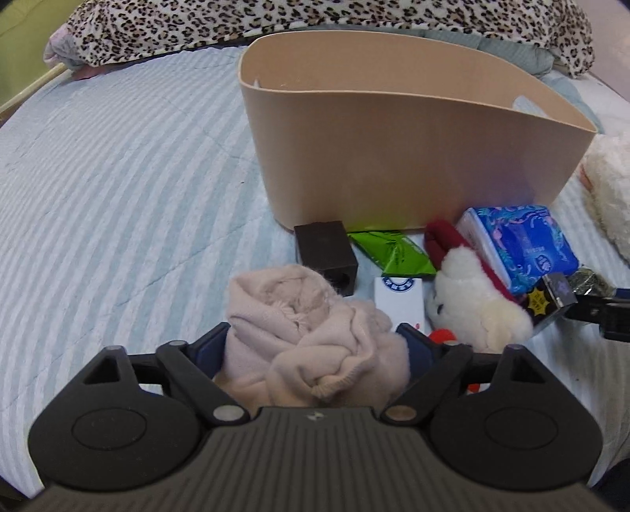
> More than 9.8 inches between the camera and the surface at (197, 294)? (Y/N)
N
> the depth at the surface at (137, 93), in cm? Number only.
39.5
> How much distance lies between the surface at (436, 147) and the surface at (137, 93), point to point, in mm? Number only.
514
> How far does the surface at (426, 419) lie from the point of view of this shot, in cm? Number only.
5.8
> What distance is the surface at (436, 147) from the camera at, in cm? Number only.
14.9
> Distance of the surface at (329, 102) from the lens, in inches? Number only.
5.0
